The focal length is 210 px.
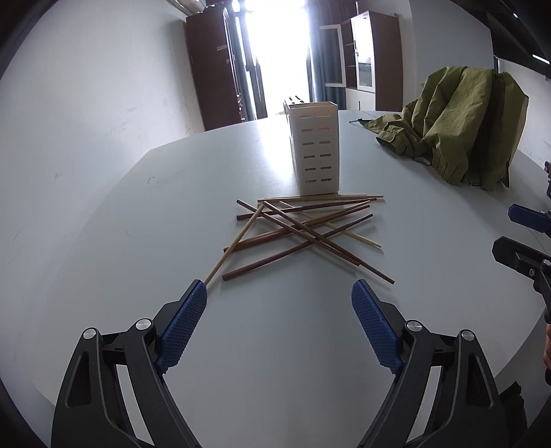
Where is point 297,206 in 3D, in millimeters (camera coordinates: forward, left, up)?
(353, -31, 34)

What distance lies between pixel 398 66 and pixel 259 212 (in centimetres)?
252.0

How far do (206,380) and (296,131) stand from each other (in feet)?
1.139

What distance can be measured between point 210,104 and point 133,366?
2.448m

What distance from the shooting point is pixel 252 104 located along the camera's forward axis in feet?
9.191

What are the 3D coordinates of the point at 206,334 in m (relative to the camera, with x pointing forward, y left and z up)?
(0.210, 0.083, -0.122)

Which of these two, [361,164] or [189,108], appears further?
[189,108]

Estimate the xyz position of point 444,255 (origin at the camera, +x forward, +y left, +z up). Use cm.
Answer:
(23.8, -24.0, -4.0)

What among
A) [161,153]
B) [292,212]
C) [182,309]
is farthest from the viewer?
[161,153]

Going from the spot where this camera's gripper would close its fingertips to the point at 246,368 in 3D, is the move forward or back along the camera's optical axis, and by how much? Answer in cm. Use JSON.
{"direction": "forward", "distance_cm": 4.7}

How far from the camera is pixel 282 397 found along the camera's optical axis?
0.495ft

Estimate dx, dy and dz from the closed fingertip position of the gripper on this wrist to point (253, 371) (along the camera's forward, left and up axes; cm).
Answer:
(4.4, 2.5, -10.8)

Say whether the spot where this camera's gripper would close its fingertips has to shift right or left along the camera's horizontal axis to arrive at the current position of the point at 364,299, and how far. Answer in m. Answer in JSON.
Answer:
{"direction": "right", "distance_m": 0.042}

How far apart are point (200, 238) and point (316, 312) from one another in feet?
0.728

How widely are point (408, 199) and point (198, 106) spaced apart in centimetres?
229.6

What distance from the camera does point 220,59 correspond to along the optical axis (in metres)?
1.608

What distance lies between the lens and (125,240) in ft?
1.196

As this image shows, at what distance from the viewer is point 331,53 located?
2.203 metres

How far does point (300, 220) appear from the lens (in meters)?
0.335

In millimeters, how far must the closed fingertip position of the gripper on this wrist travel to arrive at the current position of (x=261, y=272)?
143

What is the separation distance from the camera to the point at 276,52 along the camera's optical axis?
7.807 ft

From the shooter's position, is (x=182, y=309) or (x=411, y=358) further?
(x=182, y=309)

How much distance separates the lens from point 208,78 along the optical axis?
1.738 metres

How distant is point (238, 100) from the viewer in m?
2.020

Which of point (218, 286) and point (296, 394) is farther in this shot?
point (218, 286)

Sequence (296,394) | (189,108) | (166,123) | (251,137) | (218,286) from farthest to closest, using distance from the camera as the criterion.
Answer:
1. (189,108)
2. (166,123)
3. (251,137)
4. (218,286)
5. (296,394)

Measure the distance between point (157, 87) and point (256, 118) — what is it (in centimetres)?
213.2
